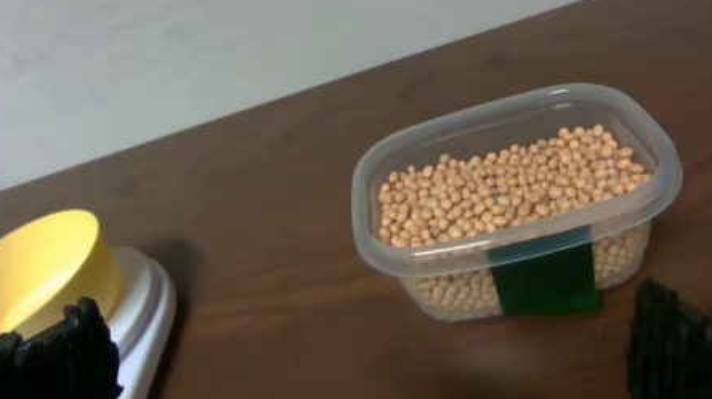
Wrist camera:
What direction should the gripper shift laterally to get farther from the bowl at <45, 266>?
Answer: right
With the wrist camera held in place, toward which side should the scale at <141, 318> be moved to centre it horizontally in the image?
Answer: right
